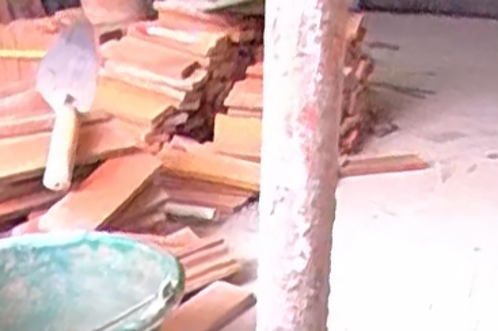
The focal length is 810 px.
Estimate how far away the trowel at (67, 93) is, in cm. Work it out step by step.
Opposite edges: (79, 16), (57, 191)
True size ≈ 26.1 cm
Apparent size = √((79 − 57)² + (191 − 16)²) = 176 px
Depth = focal length × true size ÷ apparent size = 810 × 26.1 ÷ 176 = 120.1 cm
